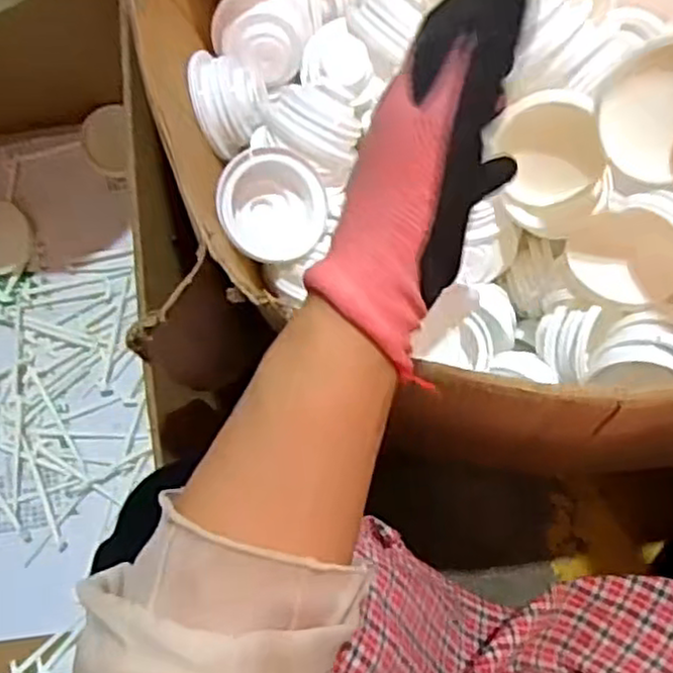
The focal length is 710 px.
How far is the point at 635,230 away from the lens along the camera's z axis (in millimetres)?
508

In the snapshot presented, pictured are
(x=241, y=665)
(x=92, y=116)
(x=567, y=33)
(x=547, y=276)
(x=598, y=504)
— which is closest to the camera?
(x=241, y=665)

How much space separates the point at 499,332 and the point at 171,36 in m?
0.320

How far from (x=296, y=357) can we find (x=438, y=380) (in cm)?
15.0

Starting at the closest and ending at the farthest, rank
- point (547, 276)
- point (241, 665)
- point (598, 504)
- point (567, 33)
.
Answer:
point (241, 665), point (567, 33), point (547, 276), point (598, 504)

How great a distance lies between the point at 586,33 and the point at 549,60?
3.1 centimetres

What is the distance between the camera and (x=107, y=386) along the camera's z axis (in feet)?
2.674

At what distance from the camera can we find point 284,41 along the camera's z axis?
1.790 ft

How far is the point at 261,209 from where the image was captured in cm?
51.7

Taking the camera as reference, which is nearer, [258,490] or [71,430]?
[258,490]

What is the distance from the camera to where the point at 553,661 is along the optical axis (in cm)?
46.4

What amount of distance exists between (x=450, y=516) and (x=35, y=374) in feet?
1.650

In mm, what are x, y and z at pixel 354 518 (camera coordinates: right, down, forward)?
(8, 81, 305)

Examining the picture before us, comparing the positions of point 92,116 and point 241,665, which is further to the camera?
point 92,116

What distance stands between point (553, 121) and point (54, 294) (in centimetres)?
59.2

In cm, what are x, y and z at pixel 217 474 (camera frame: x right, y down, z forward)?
(-4.8, 5.7, 28.7)

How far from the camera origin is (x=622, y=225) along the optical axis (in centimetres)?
50.6

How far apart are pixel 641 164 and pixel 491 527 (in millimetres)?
480

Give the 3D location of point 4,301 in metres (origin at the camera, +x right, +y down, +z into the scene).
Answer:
(-0.388, -0.037, 0.844)

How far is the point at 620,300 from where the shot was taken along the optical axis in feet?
1.633

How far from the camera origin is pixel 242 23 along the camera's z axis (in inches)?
21.08

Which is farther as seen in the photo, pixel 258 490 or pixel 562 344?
pixel 562 344

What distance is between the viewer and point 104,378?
2.685 feet
